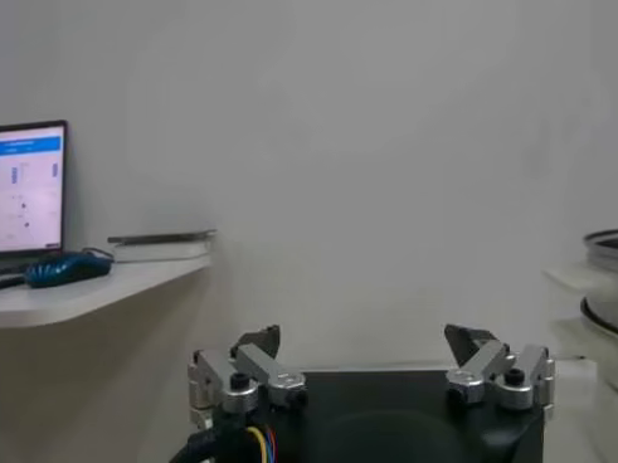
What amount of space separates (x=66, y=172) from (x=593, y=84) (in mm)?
841

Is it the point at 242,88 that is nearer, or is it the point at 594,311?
the point at 594,311

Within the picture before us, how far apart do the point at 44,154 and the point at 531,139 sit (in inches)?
30.79

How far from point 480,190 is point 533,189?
7.9 cm

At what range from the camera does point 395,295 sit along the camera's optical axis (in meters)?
0.652

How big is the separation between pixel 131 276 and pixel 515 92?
1.946ft

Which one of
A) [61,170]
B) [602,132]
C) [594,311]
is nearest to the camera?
[594,311]

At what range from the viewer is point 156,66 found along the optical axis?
2.271 feet

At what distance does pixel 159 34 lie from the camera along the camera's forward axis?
687 mm

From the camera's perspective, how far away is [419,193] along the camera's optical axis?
63.1cm

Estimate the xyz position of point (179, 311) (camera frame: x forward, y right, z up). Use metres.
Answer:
(0.717, -0.218, -0.135)

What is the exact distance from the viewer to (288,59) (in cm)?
65.1

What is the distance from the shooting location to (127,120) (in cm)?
70.9

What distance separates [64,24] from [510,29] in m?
0.714

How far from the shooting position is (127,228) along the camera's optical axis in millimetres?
722

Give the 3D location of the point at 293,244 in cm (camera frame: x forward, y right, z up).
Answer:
(67.4, -2.3, -2.1)

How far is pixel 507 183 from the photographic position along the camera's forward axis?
606mm

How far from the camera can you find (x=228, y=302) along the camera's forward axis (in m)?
0.701

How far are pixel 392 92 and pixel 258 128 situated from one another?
217 millimetres

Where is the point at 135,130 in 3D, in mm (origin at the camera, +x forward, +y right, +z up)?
(707, -286, 167)

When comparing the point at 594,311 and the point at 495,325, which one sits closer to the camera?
the point at 594,311

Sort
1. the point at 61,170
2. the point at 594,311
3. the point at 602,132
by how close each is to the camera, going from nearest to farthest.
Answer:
the point at 594,311 → the point at 602,132 → the point at 61,170
